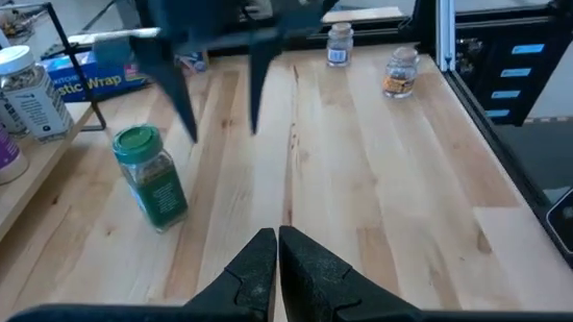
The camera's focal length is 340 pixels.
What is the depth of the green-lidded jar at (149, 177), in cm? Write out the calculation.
Real size: about 4.4 cm
Edges: (130, 186), (174, 167)
Size in the image = sqrt((174 - 130)^2 + (186 - 167)^2) = 48 px
Depth = focal length * real size / size in the image = 340 * 4.4 / 48 = 31.2 cm
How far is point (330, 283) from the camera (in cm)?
6.7
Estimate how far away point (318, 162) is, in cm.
40.8
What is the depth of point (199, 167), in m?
0.43
